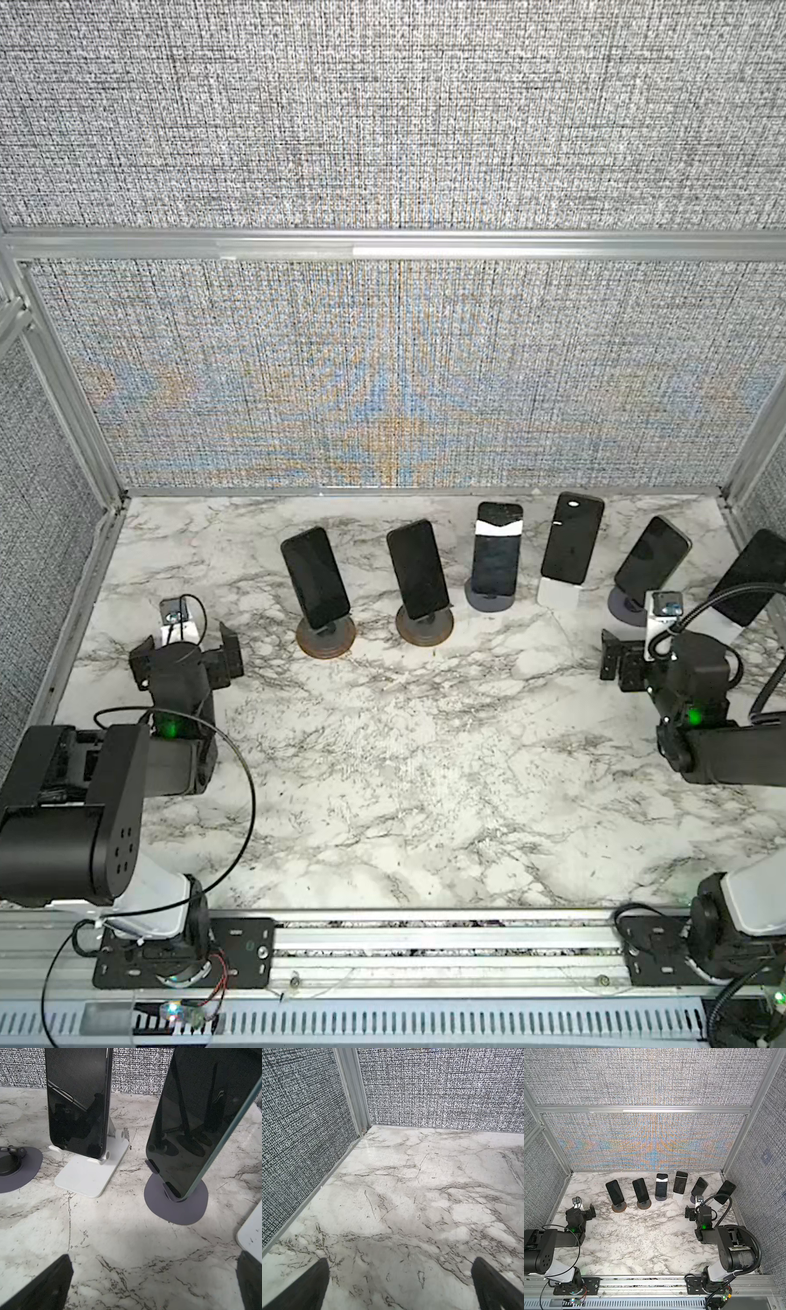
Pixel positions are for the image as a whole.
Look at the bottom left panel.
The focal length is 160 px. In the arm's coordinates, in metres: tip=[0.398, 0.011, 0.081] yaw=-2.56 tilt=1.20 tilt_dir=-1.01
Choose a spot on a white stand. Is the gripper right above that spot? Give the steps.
White stand: at (87, 1175)
Spot straight below the gripper: (144, 1285)
Gap right in the image ≈ -0.077 m
Gap up in the image ≈ 0.114 m
Image right, in the arm's axes = (cos(yaw), sin(yaw)) = (cos(-2.56), sin(-2.56)) = (-0.836, -0.549)
Image up, in the arm's axes = (-sin(yaw), cos(yaw)) = (0.549, -0.836)
Move = gap right * image right + gap up * image up = -0.077 * (-0.836, -0.549) + 0.114 * (0.549, -0.836) = (0.127, -0.053) m
New position = tip + move = (0.398, 0.011) + (0.127, -0.053) = (0.525, -0.042) m
Distance to move = sqrt(0.127^2 + (-0.053)^2) = 0.138 m
Lined up (within 0.02 m)? 0.138 >= 0.02, so no
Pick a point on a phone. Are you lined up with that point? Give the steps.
Phone: at (198, 1124)
Spot straight below the gripper: (144, 1285)
Gap right in the image ≈ 0.035 m
Gap up in the image ≈ 0.074 m
Image right, in the arm's axes = (cos(yaw), sin(yaw)) = (cos(-2.56), sin(-2.56)) = (-0.836, -0.549)
Image up, in the arm's axes = (-sin(yaw), cos(yaw)) = (0.549, -0.836)
Move = gap right * image right + gap up * image up = 0.035 * (-0.836, -0.549) + 0.074 * (0.549, -0.836) = (0.011, -0.081) m
New position = tip + move = (0.398, 0.011) + (0.011, -0.081) = (0.409, -0.070) m
Distance to move = sqrt(0.011^2 + (-0.081)^2) = 0.082 m
Lined up (within 0.02 m)? 0.082 >= 0.02, so no
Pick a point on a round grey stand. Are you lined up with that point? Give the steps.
Round grey stand: at (176, 1207)
Spot straight below the gripper: (144, 1285)
Gap right in the image ≈ 0.039 m
Gap up in the image ≈ 0.076 m
Image right, in the arm's axes = (cos(yaw), sin(yaw)) = (cos(-2.56), sin(-2.56)) = (-0.836, -0.549)
Image up, in the arm's axes = (-sin(yaw), cos(yaw)) = (0.549, -0.836)
Move = gap right * image right + gap up * image up = 0.039 * (-0.836, -0.549) + 0.076 * (0.549, -0.836) = (0.009, -0.085) m
New position = tip + move = (0.398, 0.011) + (0.009, -0.085) = (0.407, -0.074) m
Distance to move = sqrt(0.009^2 + (-0.085)^2) = 0.085 m
Lined up (within 0.02 m)? 0.085 >= 0.02, so no
